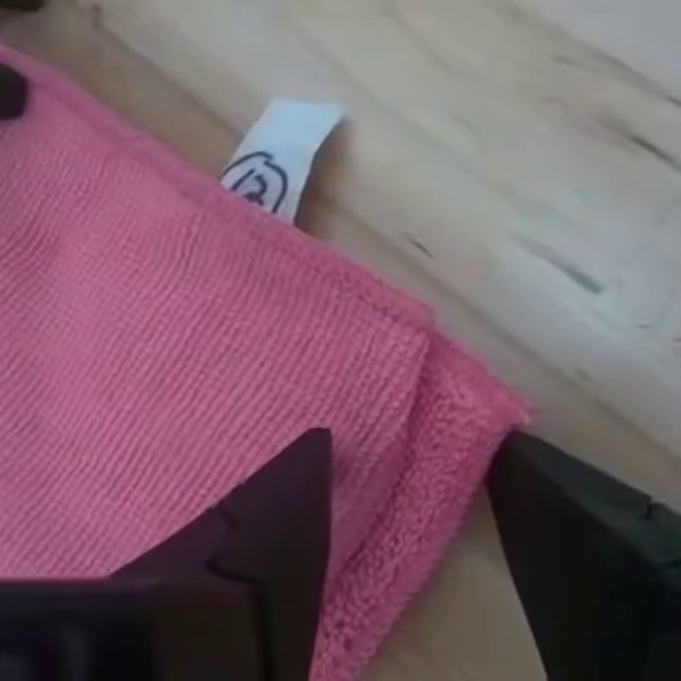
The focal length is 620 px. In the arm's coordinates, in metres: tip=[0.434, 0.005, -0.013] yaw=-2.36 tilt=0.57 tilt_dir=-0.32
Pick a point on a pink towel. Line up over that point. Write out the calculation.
Pink towel: at (80, 337)
Spot straight below the gripper: (412, 447)
Gap right in the picture: about -0.070 m
Gap up in the picture: about 0.022 m
Picture right, in the arm's axes = (cos(yaw), sin(yaw)) = (cos(-2.36), sin(-2.36)) = (-0.710, -0.704)
Picture up, in the arm's axes = (-sin(yaw), cos(yaw)) = (0.704, -0.710)
Move = gap right * picture right + gap up * picture up = -0.070 * (-0.710, -0.704) + 0.022 * (0.704, -0.710) = (0.065, 0.034) m
New position = tip + move = (0.434, 0.005) + (0.065, 0.034) = (0.499, 0.039) m
Distance to move = sqrt(0.065^2 + 0.034^2) = 0.073 m
Lined up already (within 0.02 m)? 0.073 >= 0.02, so no
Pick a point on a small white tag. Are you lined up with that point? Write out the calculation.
Small white tag: at (265, 176)
Spot straight below the gripper: (412, 447)
Gap right in the picture: about -0.028 m
Gap up in the picture: about 0.052 m
Picture right, in the arm's axes = (cos(yaw), sin(yaw)) = (cos(-2.36), sin(-2.36)) = (-0.710, -0.704)
Picture up, in the arm's axes = (-sin(yaw), cos(yaw)) = (0.704, -0.710)
Move = gap right * picture right + gap up * picture up = -0.028 * (-0.710, -0.704) + 0.052 * (0.704, -0.710) = (0.056, -0.017) m
New position = tip + move = (0.434, 0.005) + (0.056, -0.017) = (0.490, -0.012) m
Distance to move = sqrt(0.056^2 + (-0.017)^2) = 0.059 m
Lined up (within 0.02 m)? 0.059 >= 0.02, so no
